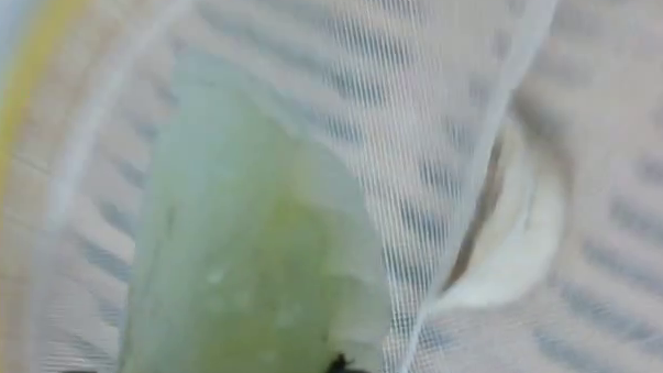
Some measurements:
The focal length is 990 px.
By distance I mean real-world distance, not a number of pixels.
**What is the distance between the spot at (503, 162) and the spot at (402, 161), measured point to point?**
The distance of the spot at (503, 162) from the spot at (402, 161) is about 0.028 m.

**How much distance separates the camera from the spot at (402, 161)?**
The range from the camera to the spot at (402, 161) is 0.302 m.

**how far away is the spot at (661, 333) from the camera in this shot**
The z-distance from the camera to the spot at (661, 333) is 0.290 m.

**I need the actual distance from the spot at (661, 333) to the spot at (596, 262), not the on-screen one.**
The vector from the spot at (661, 333) to the spot at (596, 262) has a length of 0.025 m.

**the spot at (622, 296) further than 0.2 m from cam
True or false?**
True.

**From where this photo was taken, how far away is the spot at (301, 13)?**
The spot at (301, 13) sits 0.313 m from the camera.

